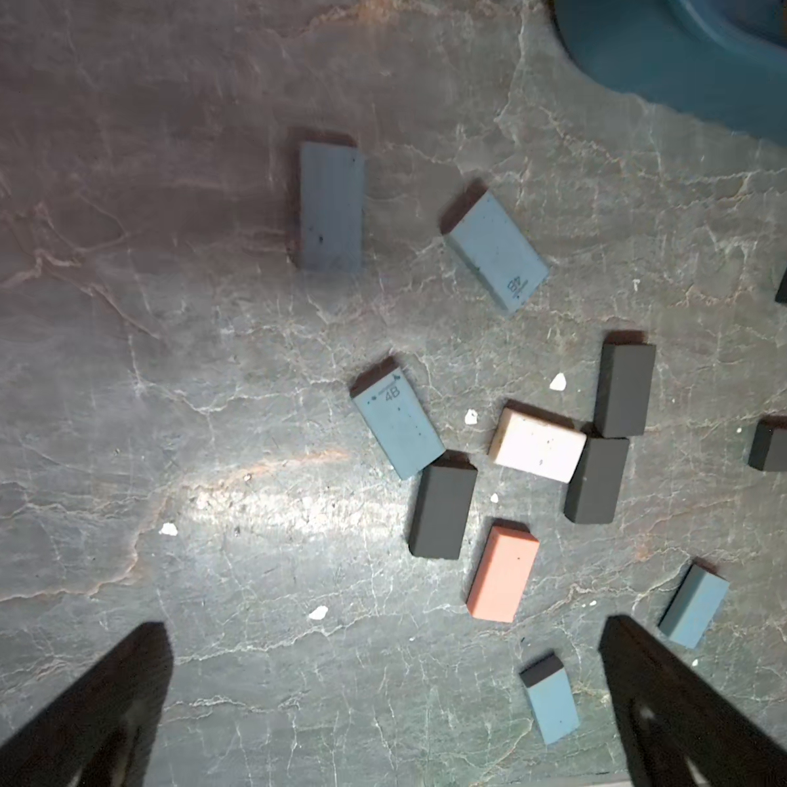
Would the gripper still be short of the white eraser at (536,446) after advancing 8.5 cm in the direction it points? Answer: yes
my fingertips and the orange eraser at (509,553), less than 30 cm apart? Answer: yes
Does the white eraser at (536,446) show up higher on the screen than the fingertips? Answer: Yes.
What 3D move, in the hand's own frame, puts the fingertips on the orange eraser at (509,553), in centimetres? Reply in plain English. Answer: In the gripper's own frame, the offset from the fingertips to the orange eraser at (509,553) is 6.4 cm right, 8.2 cm down and 10.3 cm forward.
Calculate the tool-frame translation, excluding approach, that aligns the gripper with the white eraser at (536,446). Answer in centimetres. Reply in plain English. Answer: Aligning the claw with the white eraser at (536,446) in the end effector's frame takes 7.4 cm right and 3.2 cm down.
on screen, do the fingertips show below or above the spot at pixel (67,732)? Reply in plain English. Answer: In the picture, the fingertips are above the spot at pixel (67,732).
